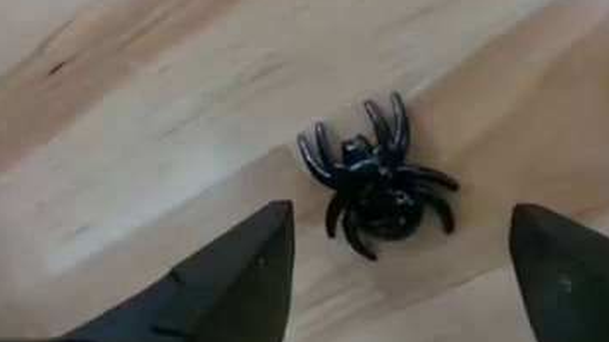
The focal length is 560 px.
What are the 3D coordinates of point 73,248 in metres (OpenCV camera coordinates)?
(-0.052, 0.017, 0.134)

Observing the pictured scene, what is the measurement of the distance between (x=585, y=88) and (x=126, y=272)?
0.341ft

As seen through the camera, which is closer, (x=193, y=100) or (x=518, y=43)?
(x=518, y=43)

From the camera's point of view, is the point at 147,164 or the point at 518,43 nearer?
the point at 518,43

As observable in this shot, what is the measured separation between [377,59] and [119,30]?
0.167 ft

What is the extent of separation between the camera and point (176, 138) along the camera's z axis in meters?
0.115

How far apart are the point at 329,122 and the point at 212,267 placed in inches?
1.52

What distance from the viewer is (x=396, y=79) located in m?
0.098

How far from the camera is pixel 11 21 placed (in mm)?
116

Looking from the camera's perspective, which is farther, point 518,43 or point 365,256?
point 365,256

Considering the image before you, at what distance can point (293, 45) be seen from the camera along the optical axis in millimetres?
101

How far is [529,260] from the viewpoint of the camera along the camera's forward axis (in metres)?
0.096

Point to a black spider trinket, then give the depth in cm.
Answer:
[377,174], 10.5 cm

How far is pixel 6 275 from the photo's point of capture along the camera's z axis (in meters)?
0.143

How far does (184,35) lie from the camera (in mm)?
106

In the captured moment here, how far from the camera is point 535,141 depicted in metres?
0.095

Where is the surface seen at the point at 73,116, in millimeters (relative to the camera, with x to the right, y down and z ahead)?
(-48, -12, 120)
